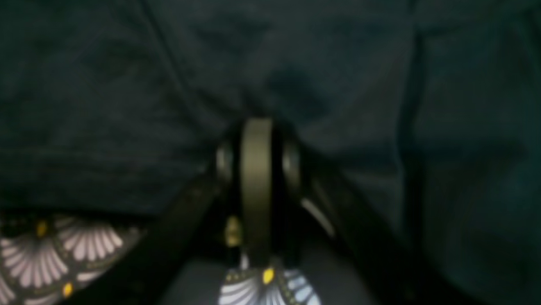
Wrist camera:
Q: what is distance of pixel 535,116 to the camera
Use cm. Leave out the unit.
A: 11.1
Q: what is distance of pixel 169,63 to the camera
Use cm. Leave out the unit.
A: 13.1
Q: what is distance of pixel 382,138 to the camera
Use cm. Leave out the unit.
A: 11.7
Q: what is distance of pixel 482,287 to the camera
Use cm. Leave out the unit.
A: 11.3
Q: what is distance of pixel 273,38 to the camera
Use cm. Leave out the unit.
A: 12.6
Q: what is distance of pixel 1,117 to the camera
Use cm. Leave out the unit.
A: 14.6
